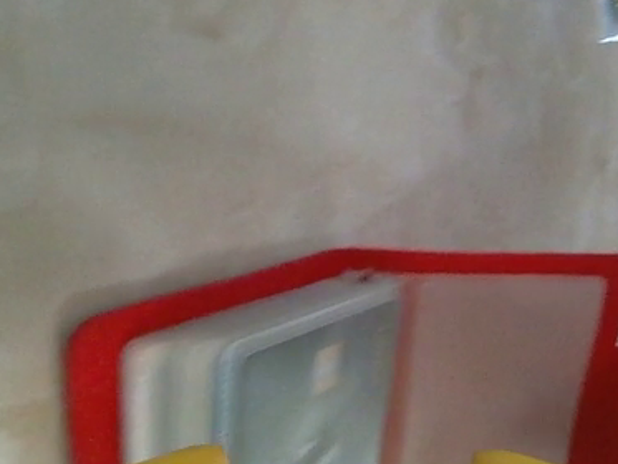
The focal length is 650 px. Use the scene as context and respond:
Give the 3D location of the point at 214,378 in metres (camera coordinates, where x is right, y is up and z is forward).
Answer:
(-0.018, -0.028, 0.124)

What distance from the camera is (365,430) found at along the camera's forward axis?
0.168 meters

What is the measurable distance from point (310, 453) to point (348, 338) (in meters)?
0.028

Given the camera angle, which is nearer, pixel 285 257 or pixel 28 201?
pixel 28 201

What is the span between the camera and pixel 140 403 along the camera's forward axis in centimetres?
11.7

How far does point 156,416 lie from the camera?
11.9 cm

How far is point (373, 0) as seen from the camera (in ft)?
0.507

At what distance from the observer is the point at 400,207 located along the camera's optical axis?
182mm

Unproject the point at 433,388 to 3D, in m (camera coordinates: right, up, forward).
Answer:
(0.034, -0.043, 0.177)

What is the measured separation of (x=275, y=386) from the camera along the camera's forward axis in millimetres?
137

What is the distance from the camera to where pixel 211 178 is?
13.1 centimetres

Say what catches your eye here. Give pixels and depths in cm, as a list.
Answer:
- greyish card [304, 436]: 14.9 cm

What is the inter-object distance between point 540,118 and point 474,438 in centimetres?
11.9

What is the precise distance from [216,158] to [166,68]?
2.0cm

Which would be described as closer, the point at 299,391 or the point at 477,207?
the point at 299,391

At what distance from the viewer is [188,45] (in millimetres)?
120

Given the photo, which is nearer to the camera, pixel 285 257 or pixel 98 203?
pixel 98 203

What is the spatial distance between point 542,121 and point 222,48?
0.153 metres
